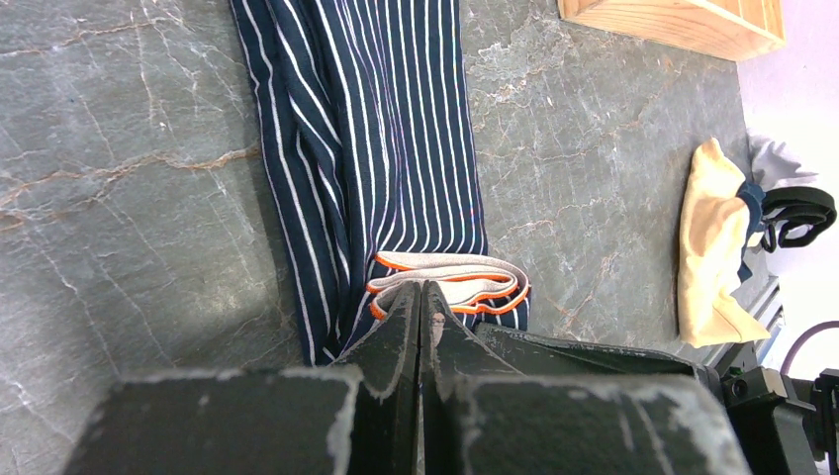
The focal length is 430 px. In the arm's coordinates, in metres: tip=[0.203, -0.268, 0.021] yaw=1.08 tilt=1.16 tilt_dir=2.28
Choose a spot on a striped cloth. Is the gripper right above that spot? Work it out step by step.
Striped cloth: pixel (353, 59)
Going straight down, the gripper lands at: (391, 293)
Offset right in the picture ~ -0.026 m
Offset up in the picture ~ 0.080 m
Picture right, in the arm's axes = (cos(yaw), sin(yaw)) = (cos(1.08), sin(1.08)) = (0.471, 0.882)
Picture up, in the arm's axes = (-sin(yaw), cos(yaw)) = (-0.882, 0.471)
Move = offset right * picture right + offset up * picture up = -0.026 * (0.471, 0.882) + 0.080 * (-0.882, 0.471) = (-0.083, 0.015) m
Goal = tip + move = (0.203, -0.268) + (-0.083, 0.015) = (0.120, -0.253) m
Distance to move = sqrt((-0.083)**2 + 0.015**2) = 0.084 m
Lined up (within 0.02 m)? 0.084 >= 0.02, so no
